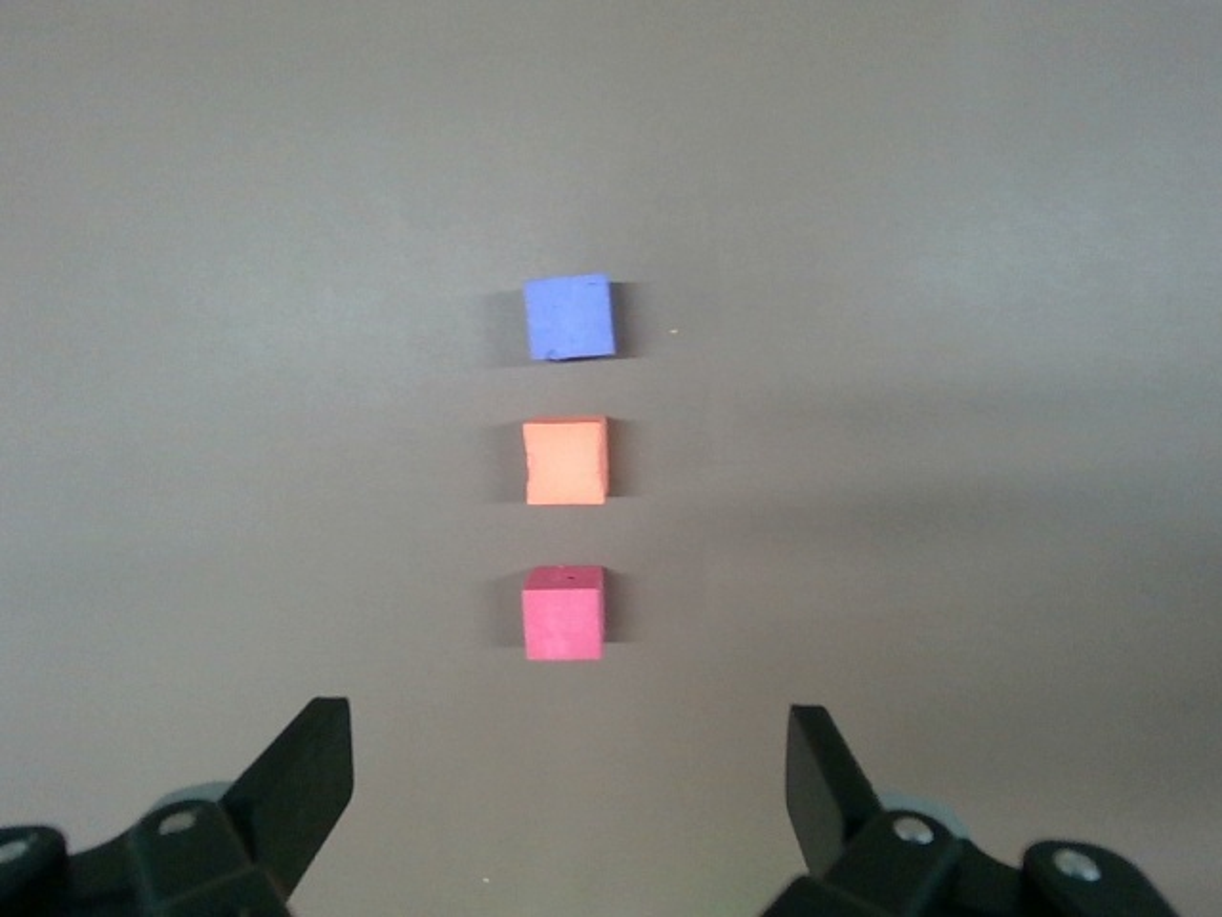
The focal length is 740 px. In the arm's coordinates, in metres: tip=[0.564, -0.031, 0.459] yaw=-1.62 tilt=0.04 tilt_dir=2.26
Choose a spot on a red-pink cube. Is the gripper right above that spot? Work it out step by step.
Red-pink cube: pixel (562, 597)
Spot straight below the gripper: (622, 476)
Error right in the picture ≈ -0.048 m
Error up in the picture ≈ -0.087 m
Picture right, in the arm's axes = (cos(yaw), sin(yaw)) = (cos(-1.62), sin(-1.62)) = (-0.049, -0.999)
Picture up, in the arm's axes = (-sin(yaw), cos(yaw)) = (0.999, -0.049)
Move = error right · picture right + error up · picture up = -0.048 · (-0.049, -0.999) + (-0.087) · (0.999, -0.049) = (-0.085, 0.052) m
New position = tip + move = (0.564, -0.031) + (-0.085, 0.052) = (0.479, 0.021) m
Distance to move = √((-0.085)² + 0.052²) = 0.100 m
Lined up (within 0.02 m)? 0.100 ≥ 0.02, so no
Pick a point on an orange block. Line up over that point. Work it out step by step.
Orange block: pixel (566, 447)
Spot straight below the gripper: (622, 476)
Error right in the picture ≈ -0.042 m
Error up in the picture ≈ 0.030 m
Picture right, in the arm's axes = (cos(yaw), sin(yaw)) = (cos(-1.62), sin(-1.62)) = (-0.049, -0.999)
Picture up, in the arm's axes = (-sin(yaw), cos(yaw)) = (0.999, -0.049)
Move = error right · picture right + error up · picture up = -0.042 · (-0.049, -0.999) + 0.030 · (0.999, -0.049) = (0.032, 0.040) m
New position = tip + move = (0.564, -0.031) + (0.032, 0.040) = (0.596, 0.009) m
Distance to move = √(0.032² + 0.040²) = 0.051 m
Lined up to begin with (within 0.02 m)? 0.051 ≥ 0.02, so no
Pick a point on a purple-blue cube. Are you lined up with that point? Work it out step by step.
Purple-blue cube: pixel (569, 325)
Spot straight below the gripper: (622, 476)
Error right in the picture ≈ -0.035 m
Error up in the picture ≈ 0.121 m
Picture right, in the arm's axes = (cos(yaw), sin(yaw)) = (cos(-1.62), sin(-1.62)) = (-0.049, -0.999)
Picture up, in the arm's axes = (-sin(yaw), cos(yaw)) = (0.999, -0.049)
Move = error right · picture right + error up · picture up = -0.035 · (-0.049, -0.999) + 0.121 · (0.999, -0.049) = (0.123, 0.029) m
New position = tip + move = (0.564, -0.031) + (0.123, 0.029) = (0.687, -0.002) m
Distance to move = √(0.123² + 0.029²) = 0.126 m
Lined up (within 0.02 m)? 0.126 ≥ 0.02, so no
